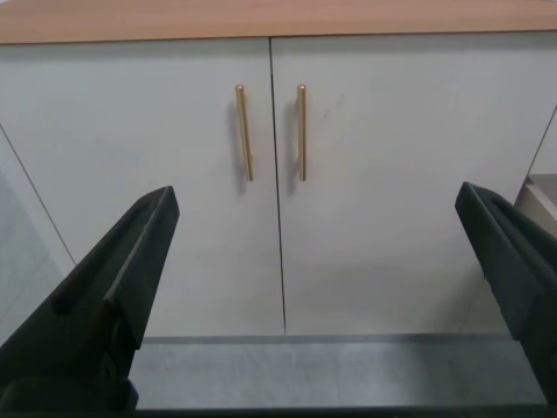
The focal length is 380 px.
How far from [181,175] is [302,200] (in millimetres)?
198

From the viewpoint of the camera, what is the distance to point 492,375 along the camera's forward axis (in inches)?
34.77

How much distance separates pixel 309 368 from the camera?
3.052ft

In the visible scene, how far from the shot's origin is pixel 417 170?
588 millimetres

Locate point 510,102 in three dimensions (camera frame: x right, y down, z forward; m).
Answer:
(0.321, -0.148, 0.516)

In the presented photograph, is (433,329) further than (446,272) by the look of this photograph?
Yes

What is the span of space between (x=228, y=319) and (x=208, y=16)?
0.608m

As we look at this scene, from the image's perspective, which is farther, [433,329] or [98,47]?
[433,329]

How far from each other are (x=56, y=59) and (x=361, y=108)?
411mm

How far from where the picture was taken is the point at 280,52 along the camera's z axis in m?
0.484

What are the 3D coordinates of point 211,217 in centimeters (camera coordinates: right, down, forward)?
(-11.7, 1.5, 65.8)

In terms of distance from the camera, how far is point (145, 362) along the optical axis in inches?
37.54

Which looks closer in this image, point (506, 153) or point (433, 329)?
point (506, 153)

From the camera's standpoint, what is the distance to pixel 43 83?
52.3 cm

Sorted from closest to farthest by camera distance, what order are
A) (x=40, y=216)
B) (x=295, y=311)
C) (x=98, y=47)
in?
(x=98, y=47) → (x=40, y=216) → (x=295, y=311)

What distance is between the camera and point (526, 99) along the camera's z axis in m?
0.512

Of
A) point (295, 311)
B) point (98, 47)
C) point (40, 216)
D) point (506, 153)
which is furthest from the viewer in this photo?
point (295, 311)

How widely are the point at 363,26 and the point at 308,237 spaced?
0.358 meters

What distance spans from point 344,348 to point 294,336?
167 millimetres

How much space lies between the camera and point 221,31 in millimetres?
465

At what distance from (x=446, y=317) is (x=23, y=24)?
910mm

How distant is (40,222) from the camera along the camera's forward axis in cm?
68.0

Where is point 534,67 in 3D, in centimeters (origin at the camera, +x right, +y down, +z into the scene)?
(33.6, -18.5, 48.6)
